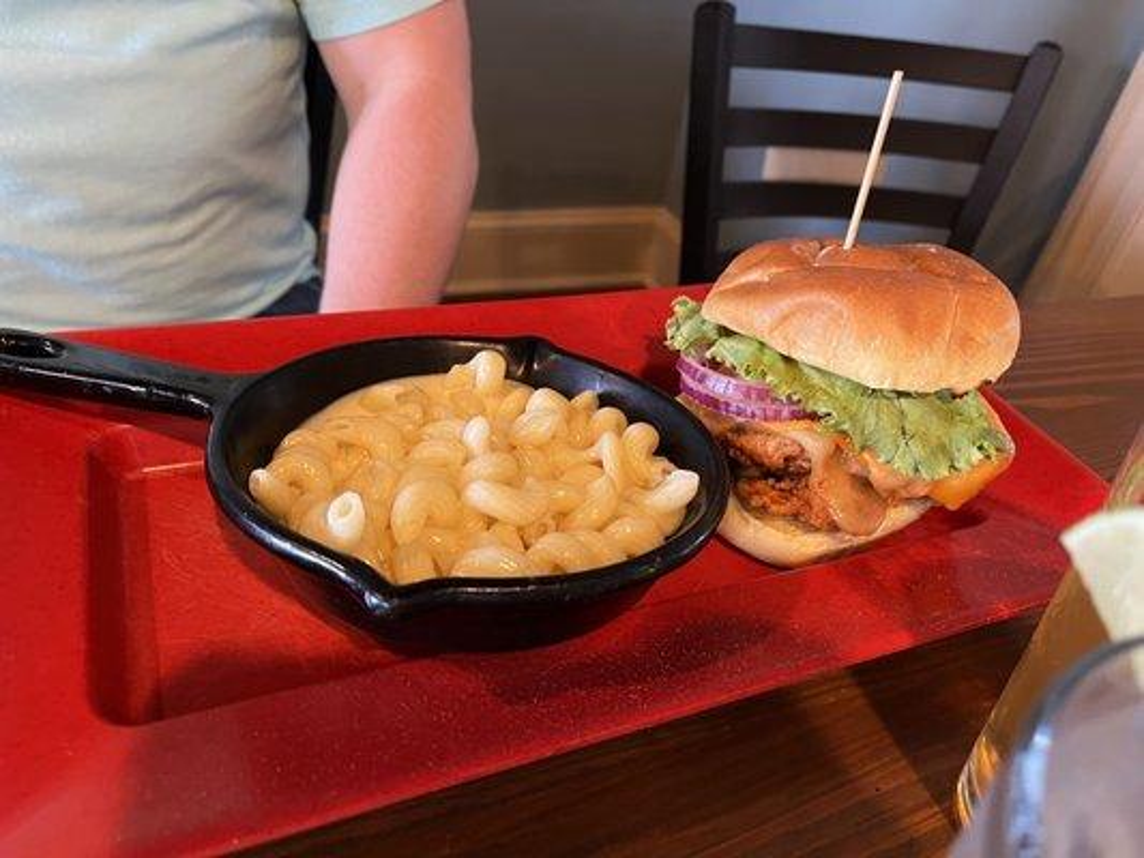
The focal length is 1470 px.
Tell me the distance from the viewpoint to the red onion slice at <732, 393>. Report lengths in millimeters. 520 millimeters
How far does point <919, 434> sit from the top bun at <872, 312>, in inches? 1.8 inches
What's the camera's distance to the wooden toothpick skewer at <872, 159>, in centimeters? 51.0 centimeters
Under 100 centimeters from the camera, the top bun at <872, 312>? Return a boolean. true
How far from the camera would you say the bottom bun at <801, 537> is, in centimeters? 49.8 centimeters
